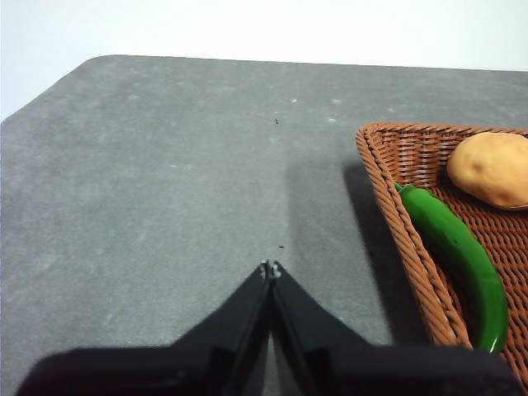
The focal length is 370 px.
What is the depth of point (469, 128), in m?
0.356
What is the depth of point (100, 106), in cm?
51.4
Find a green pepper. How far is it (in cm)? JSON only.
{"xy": [459, 256], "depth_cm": 25.4}
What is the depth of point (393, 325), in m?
0.251
